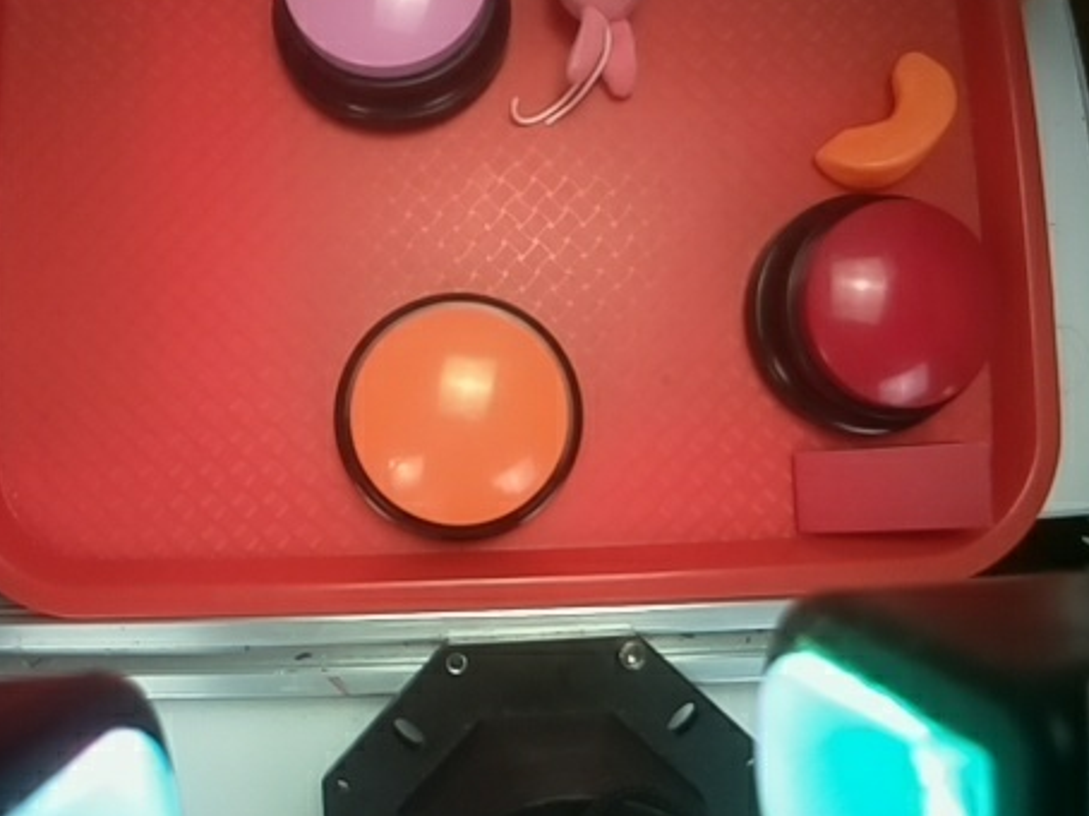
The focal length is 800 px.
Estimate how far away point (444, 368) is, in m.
0.26
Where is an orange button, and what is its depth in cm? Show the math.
Pixel: (459, 416)
Opposite edges: (372, 330), (543, 502)
Size in pixels = sqrt((543 - 372)^2 + (502 - 330)^2) = 243 px
True size: about 8.0 cm
Distance from the camera = focal length * true size / size in pixels = 800 * 8.0 / 243 = 26.3 cm
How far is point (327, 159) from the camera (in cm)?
29.1
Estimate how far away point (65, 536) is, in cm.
28.6
